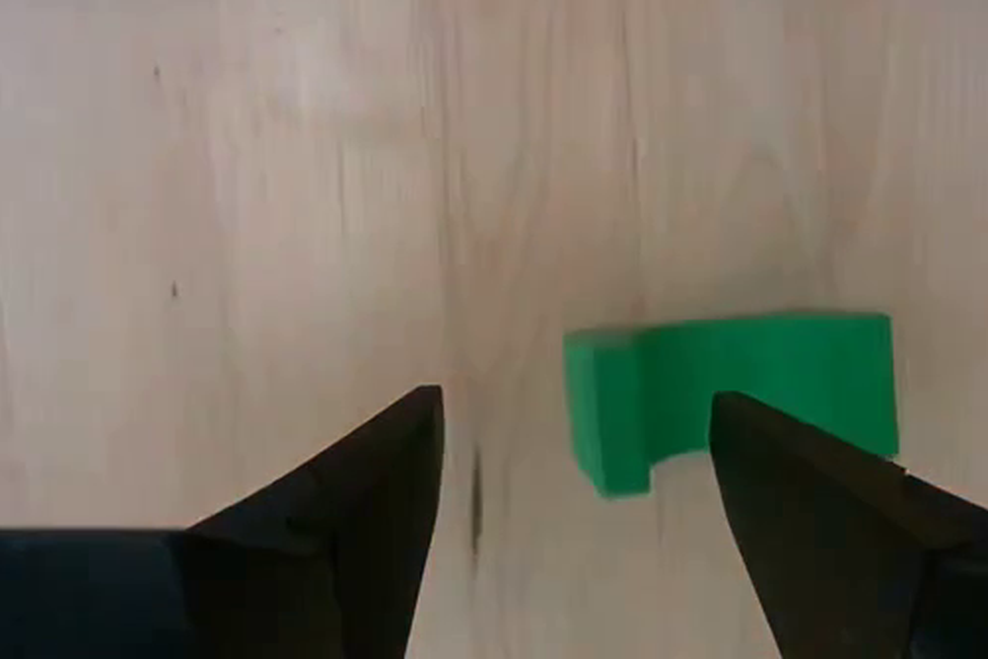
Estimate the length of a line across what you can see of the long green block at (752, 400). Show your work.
Actual span: about 7.0 cm
Opposite edges: (570, 416), (894, 388)
Span in pixels = sqrt((894 - 570)^2 + (416 - 388)^2) = 325 px
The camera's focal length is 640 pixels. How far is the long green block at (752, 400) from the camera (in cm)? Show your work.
Depth = focal length * actual span / span in pixels = 640 * 7.0 / 325 = 13.8 cm
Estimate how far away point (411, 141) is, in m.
0.142
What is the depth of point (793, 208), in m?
0.151
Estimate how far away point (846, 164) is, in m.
0.152
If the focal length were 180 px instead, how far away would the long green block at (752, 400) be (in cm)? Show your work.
Depth = focal length * actual span / span in pixels = 180 * 7.0 / 325 = 3.9 cm
